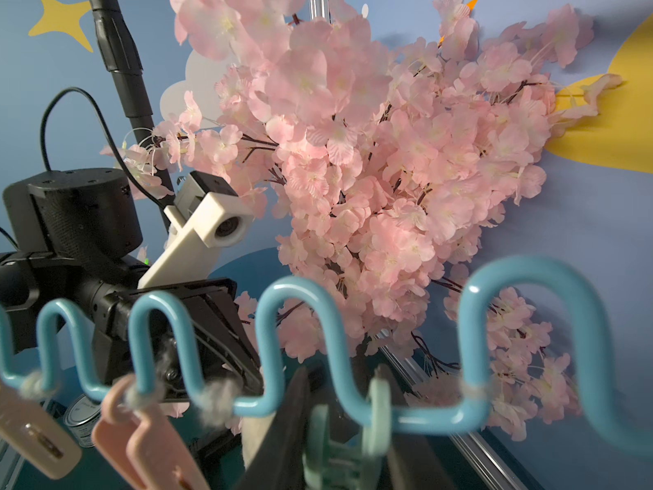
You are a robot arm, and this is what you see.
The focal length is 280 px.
Distance of the green peg at column 342, row 446 from the lens? Approximately 3.0 inches
Which one's nearer, the wavy bar at column 270, row 344 or the surface at column 388, row 132? The wavy bar at column 270, row 344
How far does the camera sit from the surface at column 475, row 37? Approximately 11.8 inches
Pick the farther one: the surface at column 89, row 117 or the surface at column 519, row 82. The surface at column 89, row 117
